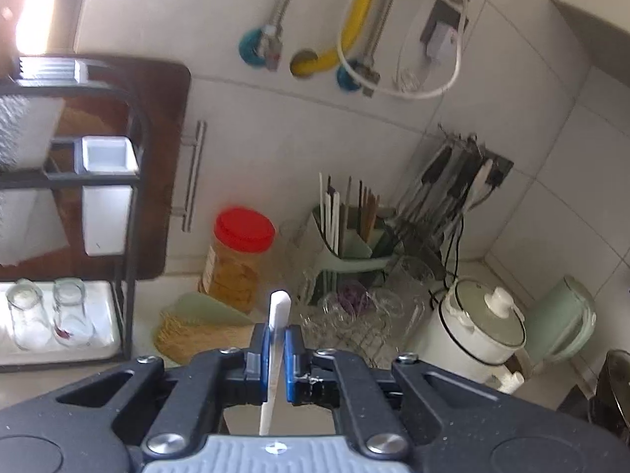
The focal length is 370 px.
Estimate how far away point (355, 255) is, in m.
0.645
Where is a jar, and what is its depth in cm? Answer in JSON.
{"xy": [244, 234], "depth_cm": 53.4}
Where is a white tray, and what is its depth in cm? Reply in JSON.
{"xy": [106, 341], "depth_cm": 46.9}
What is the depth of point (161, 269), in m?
0.509
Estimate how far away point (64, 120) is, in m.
0.361
